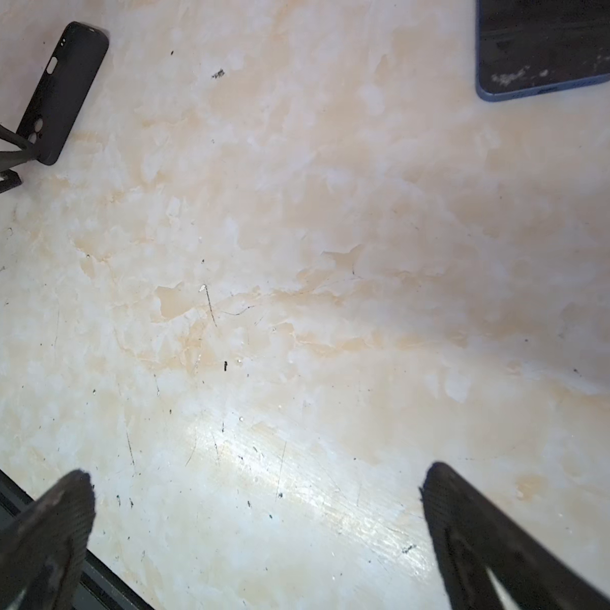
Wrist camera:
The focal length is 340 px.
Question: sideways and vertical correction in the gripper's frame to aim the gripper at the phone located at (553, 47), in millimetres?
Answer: Right by 174 mm, then up by 115 mm

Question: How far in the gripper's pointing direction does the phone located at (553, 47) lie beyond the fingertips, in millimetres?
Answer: Approx. 169 mm

